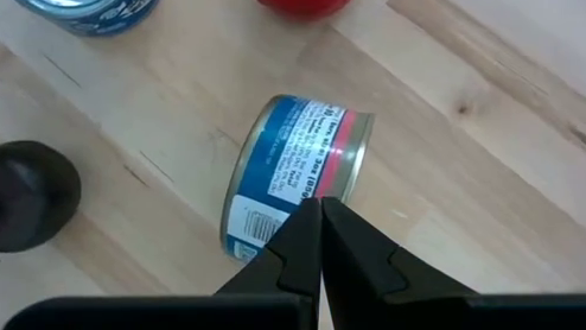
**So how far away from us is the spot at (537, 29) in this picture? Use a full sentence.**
From the viewpoint of this photo, the spot at (537, 29) is 21.8 centimeters away.

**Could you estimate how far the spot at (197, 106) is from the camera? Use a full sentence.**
The spot at (197, 106) lies at roughly 22.5 centimeters from the camera.

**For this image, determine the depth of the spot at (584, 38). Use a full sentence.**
The camera is separated from the spot at (584, 38) by 21.6 centimeters.

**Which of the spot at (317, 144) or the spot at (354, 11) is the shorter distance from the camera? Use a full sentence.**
Comparing the spot at (317, 144) and the spot at (354, 11), the smaller distance from the camera belongs to the spot at (317, 144).

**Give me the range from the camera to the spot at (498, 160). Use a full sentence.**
The distance from the camera to the spot at (498, 160) comes out to 21.8 centimeters.

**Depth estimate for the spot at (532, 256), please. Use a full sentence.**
From the lens, the spot at (532, 256) is about 21.6 centimeters away.

